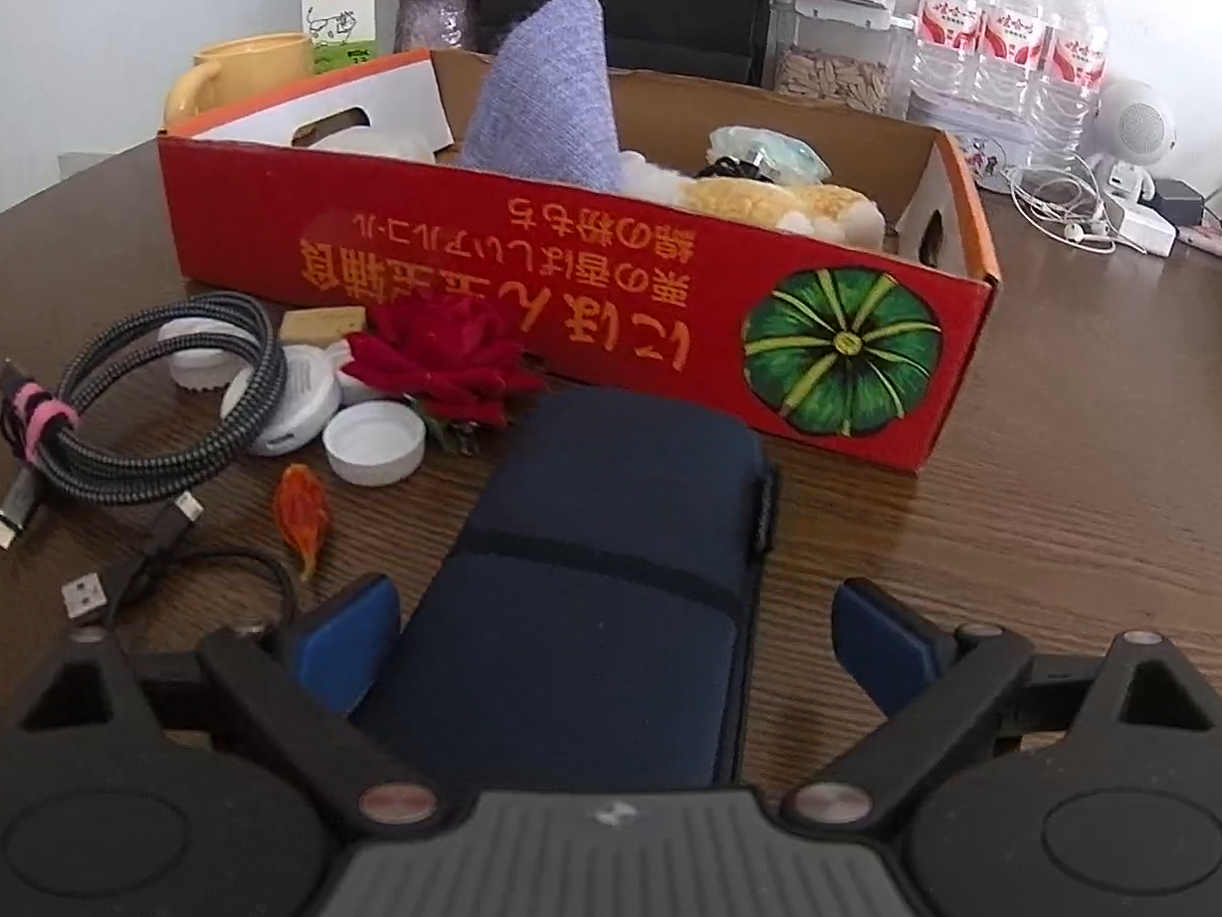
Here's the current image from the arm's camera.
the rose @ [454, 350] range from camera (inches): 8.3
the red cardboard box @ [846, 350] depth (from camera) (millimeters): 209
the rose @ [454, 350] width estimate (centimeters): 5.3
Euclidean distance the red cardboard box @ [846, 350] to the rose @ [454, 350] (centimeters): 11.4
